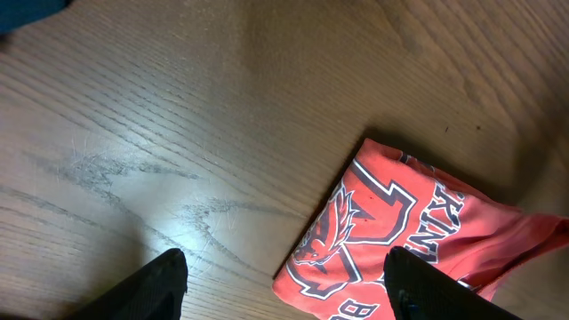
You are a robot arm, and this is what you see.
(1) what depth is the surface at (302,300) at
Use a full sentence.
Solution: From the lens, the surface at (302,300) is about 296mm away.
(2) Depth check: is the surface at (286,42) in front of the surface at (516,191) from the camera's point of view? Return a boolean.
Solution: True
(3) Tell me the distance from the viewpoint to the surface at (140,244). Use a full sentence.
Solution: In this image, the depth of the surface at (140,244) is roughly 258mm.
